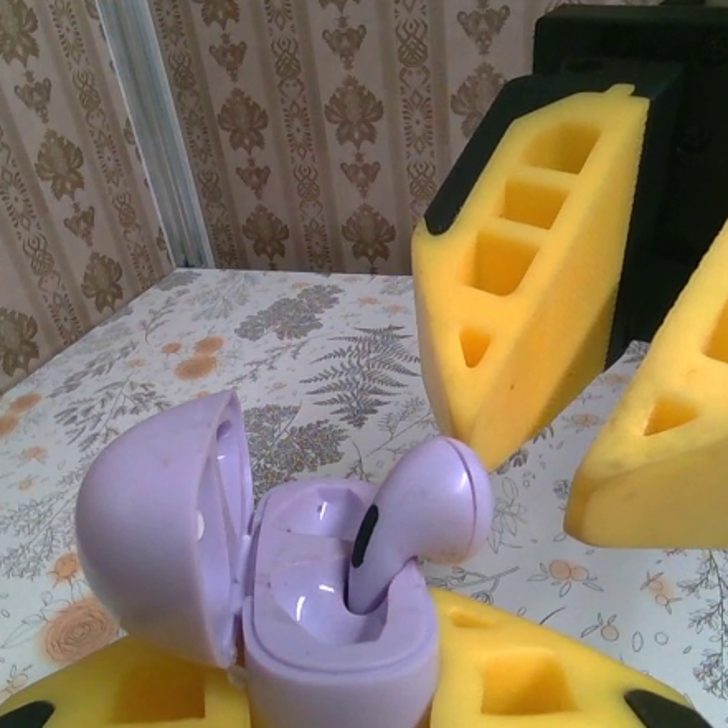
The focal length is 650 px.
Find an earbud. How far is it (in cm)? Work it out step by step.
Position in the image: (431, 510)
Edge pixels: (352, 552), (488, 477)
Apparent size = sqrt((488 - 352)^2 + (552 - 477)^2) = 155 px
Actual size: about 1.8 cm
Depth = focal length * actual size / apparent size = 650 * 1.8 / 155 = 7.5 cm
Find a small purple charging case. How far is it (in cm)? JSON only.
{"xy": [218, 581], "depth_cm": 6.4}
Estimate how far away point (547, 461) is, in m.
0.418
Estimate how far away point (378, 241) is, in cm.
76.0
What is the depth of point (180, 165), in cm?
80.5
